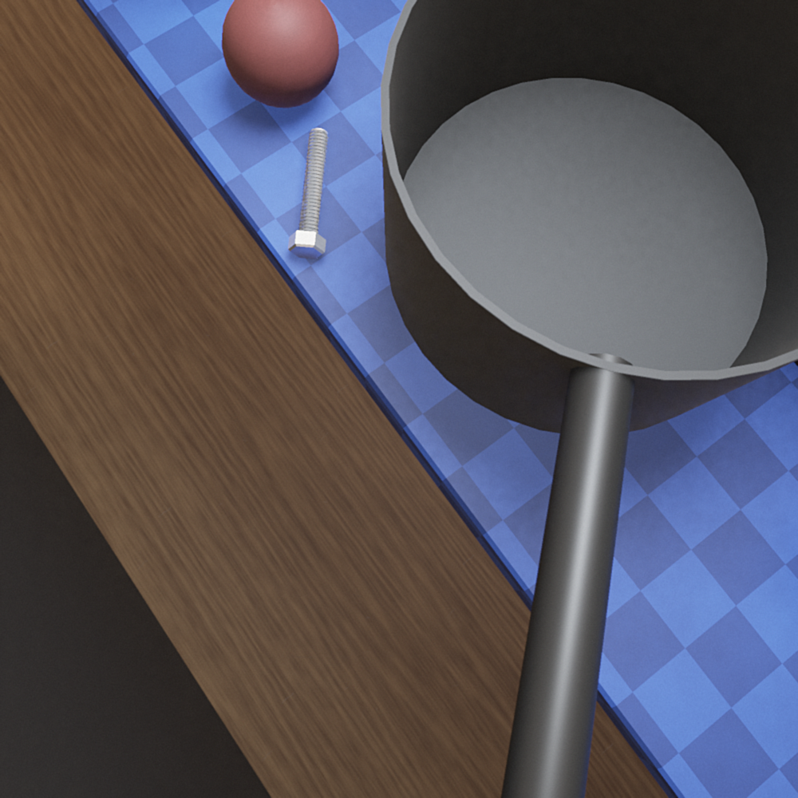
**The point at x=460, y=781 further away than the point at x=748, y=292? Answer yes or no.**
yes

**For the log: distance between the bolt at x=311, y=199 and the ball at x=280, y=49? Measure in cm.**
about 6.7 cm

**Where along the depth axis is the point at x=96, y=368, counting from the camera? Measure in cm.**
about 113.7 cm

